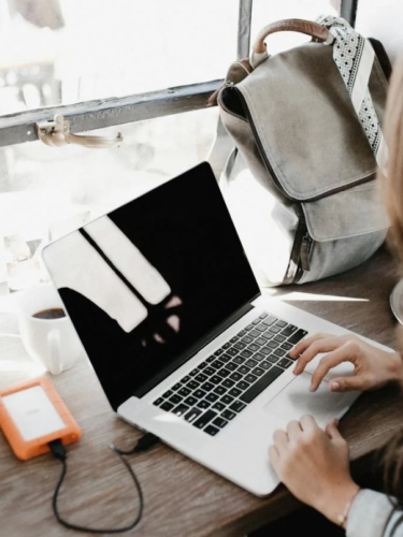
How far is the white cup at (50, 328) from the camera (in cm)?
95.1
